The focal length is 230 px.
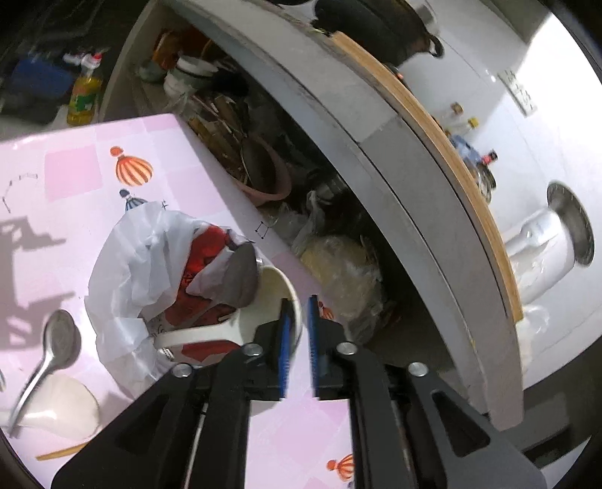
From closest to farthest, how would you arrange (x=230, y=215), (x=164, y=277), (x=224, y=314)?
(x=164, y=277)
(x=224, y=314)
(x=230, y=215)

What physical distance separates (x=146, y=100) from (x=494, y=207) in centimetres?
119.9

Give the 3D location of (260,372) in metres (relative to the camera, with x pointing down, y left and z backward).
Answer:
(0.043, 0.013, -0.072)

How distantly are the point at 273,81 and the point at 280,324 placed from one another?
0.32 metres

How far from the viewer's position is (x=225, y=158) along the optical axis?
462 mm

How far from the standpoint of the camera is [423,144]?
0.19 m

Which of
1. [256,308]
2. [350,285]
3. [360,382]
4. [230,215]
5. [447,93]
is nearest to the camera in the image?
[360,382]

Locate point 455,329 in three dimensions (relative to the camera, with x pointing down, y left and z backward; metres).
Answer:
(0.117, -0.226, -0.262)

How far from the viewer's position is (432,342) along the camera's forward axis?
40.0 centimetres

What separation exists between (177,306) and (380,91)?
0.919 ft

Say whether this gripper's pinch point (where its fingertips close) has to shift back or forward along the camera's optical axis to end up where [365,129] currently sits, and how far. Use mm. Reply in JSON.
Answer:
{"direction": "forward", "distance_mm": 82}

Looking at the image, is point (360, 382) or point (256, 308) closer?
point (360, 382)

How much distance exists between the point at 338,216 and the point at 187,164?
17.47 inches

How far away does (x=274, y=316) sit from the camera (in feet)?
0.43

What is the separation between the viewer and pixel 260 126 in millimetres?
639

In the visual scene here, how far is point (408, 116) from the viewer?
187 mm

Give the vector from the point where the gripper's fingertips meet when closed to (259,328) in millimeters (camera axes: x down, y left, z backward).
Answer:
(-2, 18, 34)

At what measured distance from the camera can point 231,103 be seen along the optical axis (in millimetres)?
556

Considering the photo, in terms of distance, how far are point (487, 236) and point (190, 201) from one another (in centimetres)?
39.6

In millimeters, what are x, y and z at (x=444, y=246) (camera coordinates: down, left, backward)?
(-2, -155, -210)

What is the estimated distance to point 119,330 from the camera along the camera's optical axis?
0.07 m

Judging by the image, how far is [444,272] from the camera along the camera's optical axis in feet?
0.71

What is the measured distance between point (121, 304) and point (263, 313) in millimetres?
82

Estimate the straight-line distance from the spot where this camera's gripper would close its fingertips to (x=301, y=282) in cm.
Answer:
28.3

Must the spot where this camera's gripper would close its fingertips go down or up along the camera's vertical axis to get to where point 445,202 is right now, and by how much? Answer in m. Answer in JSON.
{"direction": "up", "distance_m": 0.083}

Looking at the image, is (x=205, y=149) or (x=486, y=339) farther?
(x=205, y=149)

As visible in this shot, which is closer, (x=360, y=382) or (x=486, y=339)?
(x=360, y=382)
